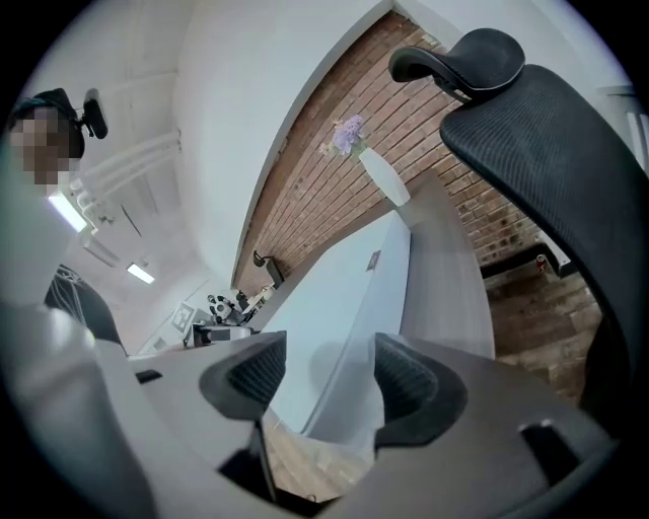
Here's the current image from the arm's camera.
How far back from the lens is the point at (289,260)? Looking through the camera, the point at (289,260) is about 167.9 cm away.
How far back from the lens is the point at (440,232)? Looking through the camera, the point at (440,232) is about 21.2 cm away.
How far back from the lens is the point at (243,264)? Looking through the camera, the point at (243,264) is about 249.0 cm away.
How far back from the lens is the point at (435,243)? Looking through the camera, the point at (435,243) is about 20.4 cm away.
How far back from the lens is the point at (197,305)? Looking through the camera, the point at (197,305) is about 350.0 cm away.
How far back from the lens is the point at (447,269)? Looking through the camera, the point at (447,269) is about 15.4 cm away.
